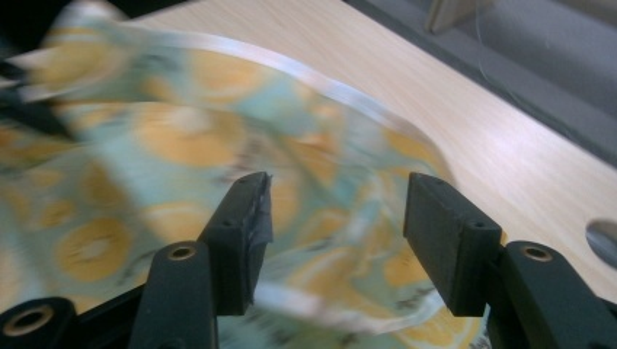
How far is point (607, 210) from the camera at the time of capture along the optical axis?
289 mm

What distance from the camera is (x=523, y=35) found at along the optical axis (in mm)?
1592

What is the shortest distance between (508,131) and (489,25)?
1.651 m

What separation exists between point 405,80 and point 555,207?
20.0 centimetres

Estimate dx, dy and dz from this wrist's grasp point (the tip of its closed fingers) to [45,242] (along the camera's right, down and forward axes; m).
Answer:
(-0.210, 0.046, 0.129)

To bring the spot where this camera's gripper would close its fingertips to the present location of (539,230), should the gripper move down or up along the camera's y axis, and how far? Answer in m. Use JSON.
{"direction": "down", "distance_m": 0.043}

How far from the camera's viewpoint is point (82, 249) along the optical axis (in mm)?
239

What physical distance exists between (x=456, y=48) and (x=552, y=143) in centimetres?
138.1

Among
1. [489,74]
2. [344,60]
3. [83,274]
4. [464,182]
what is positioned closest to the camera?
[83,274]

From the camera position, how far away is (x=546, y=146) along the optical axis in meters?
0.329

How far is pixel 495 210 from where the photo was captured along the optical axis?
28.2 centimetres

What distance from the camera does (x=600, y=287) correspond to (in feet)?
0.813

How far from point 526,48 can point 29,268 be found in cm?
193.9

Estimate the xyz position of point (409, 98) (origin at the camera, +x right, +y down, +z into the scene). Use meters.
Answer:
(0.115, -0.086, 0.359)

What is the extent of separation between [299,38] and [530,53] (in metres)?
1.596

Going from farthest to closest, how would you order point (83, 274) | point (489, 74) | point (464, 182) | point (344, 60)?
point (489, 74), point (344, 60), point (464, 182), point (83, 274)

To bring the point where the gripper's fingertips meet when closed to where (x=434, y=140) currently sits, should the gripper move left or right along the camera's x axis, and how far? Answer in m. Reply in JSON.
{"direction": "right", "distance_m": 0.121}

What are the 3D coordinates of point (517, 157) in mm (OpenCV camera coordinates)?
(211, -17, 317)

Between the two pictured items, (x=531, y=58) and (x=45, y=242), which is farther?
(x=531, y=58)

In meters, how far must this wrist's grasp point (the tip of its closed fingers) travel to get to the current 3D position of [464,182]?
0.231

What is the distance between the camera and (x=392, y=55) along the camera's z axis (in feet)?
1.322

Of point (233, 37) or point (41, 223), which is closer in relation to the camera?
point (41, 223)

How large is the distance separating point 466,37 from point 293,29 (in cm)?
147.6

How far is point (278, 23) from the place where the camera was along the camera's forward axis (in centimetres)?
43.1

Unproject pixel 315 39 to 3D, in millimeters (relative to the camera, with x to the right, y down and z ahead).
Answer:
(9, -176, 413)

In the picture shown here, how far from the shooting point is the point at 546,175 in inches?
12.11
